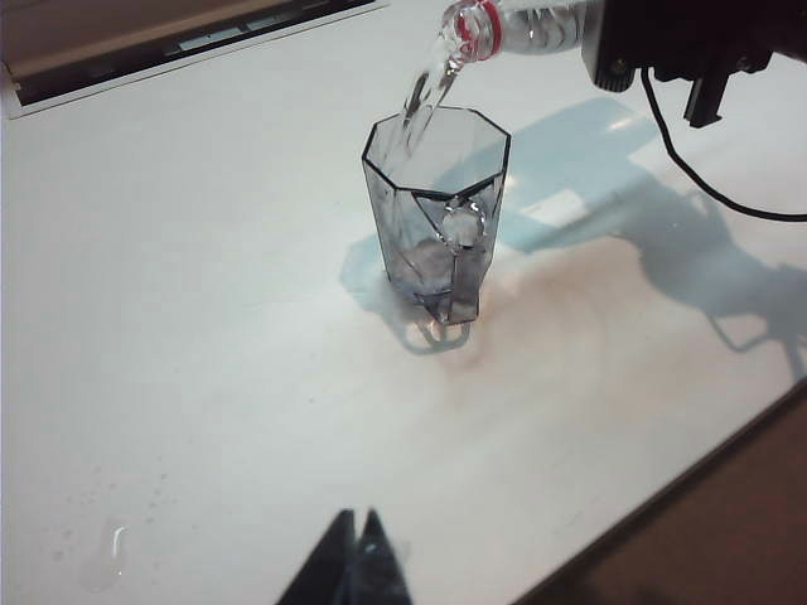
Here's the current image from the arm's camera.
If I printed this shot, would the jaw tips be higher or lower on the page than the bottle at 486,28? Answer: lower
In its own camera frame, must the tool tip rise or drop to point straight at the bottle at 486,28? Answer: up
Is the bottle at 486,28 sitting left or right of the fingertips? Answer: right
